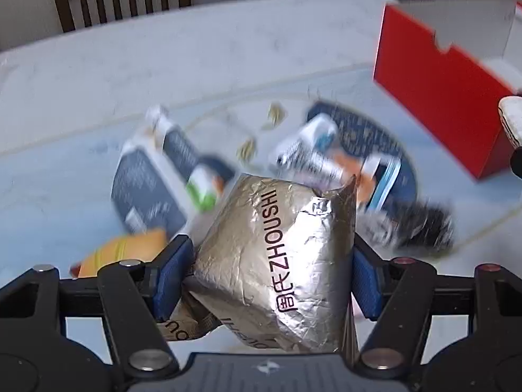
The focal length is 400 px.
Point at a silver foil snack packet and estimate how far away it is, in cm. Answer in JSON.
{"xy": [275, 259], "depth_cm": 12.3}
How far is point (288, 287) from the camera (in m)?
0.117
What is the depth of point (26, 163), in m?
0.381
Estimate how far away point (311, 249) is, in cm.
12.3
